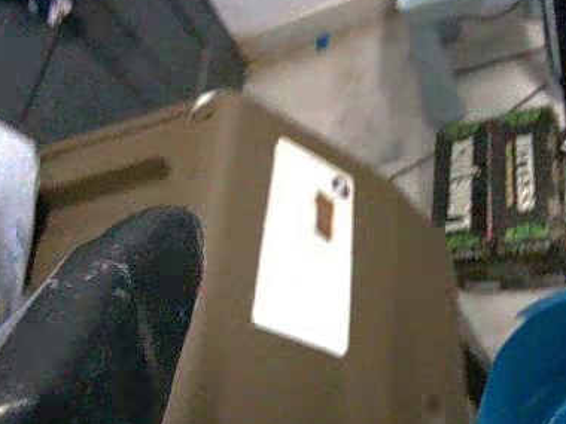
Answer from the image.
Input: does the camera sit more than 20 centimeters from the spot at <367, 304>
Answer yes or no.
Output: Yes.
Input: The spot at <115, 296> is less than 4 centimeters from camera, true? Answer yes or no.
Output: No.
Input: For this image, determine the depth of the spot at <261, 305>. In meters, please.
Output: It's 0.256 meters away.
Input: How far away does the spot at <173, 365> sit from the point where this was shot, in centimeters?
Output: Estimated at 9.3 centimeters.
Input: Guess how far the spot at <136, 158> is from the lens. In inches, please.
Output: It's 12.5 inches away.
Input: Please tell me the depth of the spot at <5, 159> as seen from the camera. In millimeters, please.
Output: 316 millimeters from the camera.
